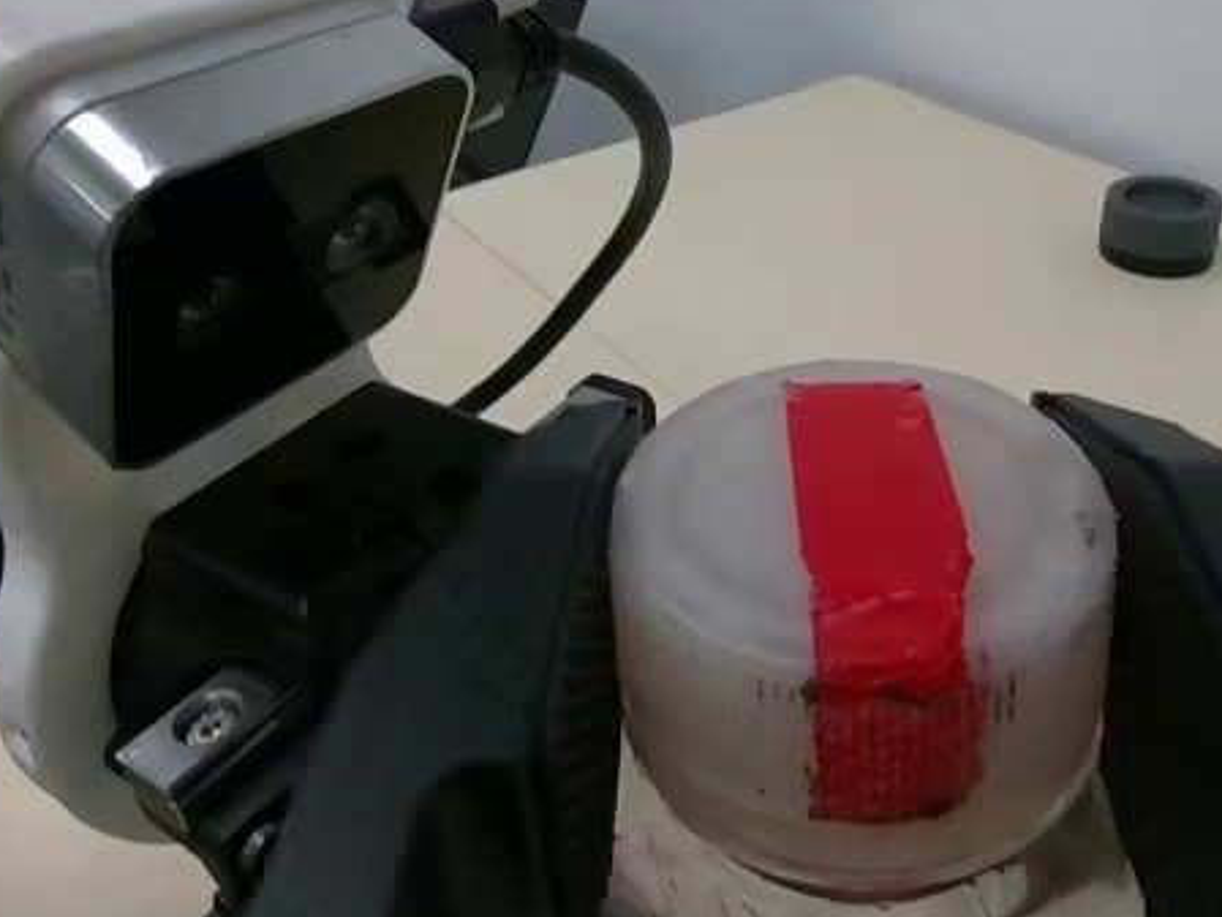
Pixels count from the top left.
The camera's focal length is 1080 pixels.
The longest visible dimension of the red label is 3.2 centimeters.
The z-distance from the camera to the red label is 7.7 centimeters.
Width-wise, the red label comes in at 1.0 centimeters.
